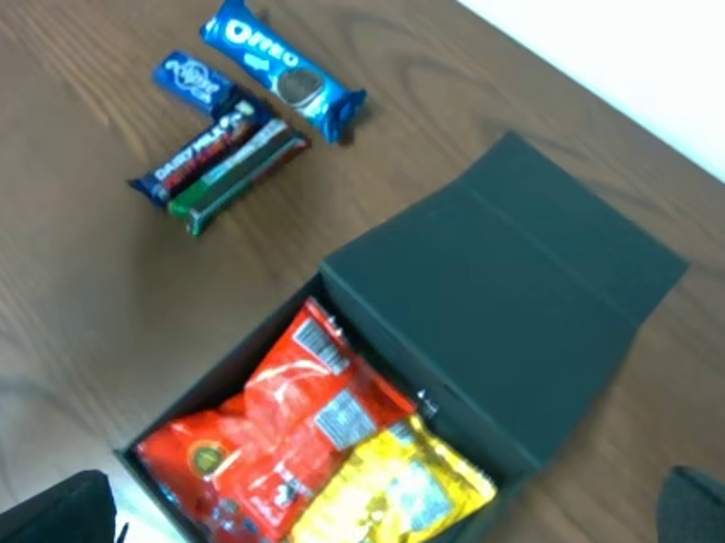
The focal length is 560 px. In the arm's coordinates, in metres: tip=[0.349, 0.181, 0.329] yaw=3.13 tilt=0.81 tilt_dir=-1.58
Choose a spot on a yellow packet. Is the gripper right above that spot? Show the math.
Yellow packet: at (407, 488)
Where the gripper would land: (379, 526)
Error right in the image ≈ 0.019 m
Error up in the image ≈ 0.024 m
Image right, in the arm's axes = (cos(yaw), sin(yaw)) = (cos(3.13), sin(3.13)) = (-1.000, 0.012)
Image up, in the arm's axes = (-sin(yaw), cos(yaw)) = (-0.012, -1.000)
Move = error right × image right + error up × image up = 0.019 × (-1.000, 0.012) + 0.024 × (-0.012, -1.000) = (-0.019, -0.024) m
New position = tip + move = (0.349, 0.181) + (-0.019, -0.024) = (0.330, 0.157) m
Length of the move = √((-0.019)² + (-0.024)²) = 0.031 m
Lined up (within 0.02 m)? 0.031 ≥ 0.02, so no
